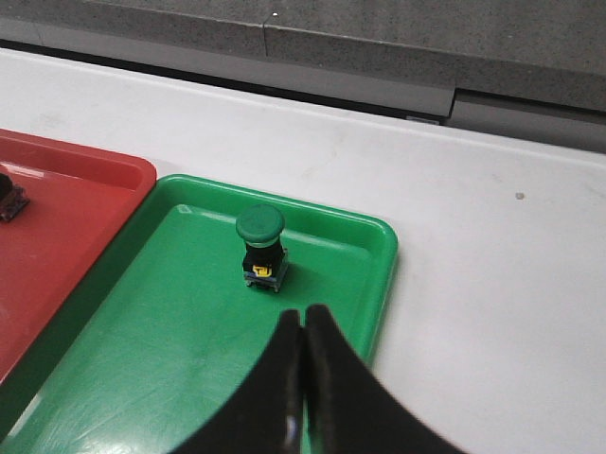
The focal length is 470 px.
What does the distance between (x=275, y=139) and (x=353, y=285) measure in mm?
220

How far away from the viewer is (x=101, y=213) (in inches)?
18.69

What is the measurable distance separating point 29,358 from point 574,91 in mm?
537

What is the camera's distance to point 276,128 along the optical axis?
566mm

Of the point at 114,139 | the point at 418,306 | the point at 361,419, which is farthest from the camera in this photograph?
the point at 114,139

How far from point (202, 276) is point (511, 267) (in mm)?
279

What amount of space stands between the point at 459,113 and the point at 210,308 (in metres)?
0.364

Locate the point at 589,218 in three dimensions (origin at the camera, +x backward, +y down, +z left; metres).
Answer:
(-0.458, 0.003, -0.282)

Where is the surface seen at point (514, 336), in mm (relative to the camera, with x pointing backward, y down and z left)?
(-378, 97, -172)

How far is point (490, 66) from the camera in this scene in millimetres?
479

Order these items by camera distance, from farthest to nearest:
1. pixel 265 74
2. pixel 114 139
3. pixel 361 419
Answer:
pixel 265 74
pixel 114 139
pixel 361 419

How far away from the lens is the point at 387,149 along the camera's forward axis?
53.3 cm

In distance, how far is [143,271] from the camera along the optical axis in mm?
424

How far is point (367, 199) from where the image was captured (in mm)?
482

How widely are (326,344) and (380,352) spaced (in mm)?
296

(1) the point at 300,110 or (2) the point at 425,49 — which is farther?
(1) the point at 300,110

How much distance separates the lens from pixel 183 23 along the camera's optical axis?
22.06 inches

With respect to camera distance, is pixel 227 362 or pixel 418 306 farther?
pixel 418 306

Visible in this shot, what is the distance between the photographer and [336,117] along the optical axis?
1.886 ft

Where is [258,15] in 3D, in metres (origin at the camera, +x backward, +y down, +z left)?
(-0.549, -0.235, 0.049)

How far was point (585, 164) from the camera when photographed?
51.0 centimetres

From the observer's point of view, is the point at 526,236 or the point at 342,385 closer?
the point at 342,385

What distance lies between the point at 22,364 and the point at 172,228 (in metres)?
0.172
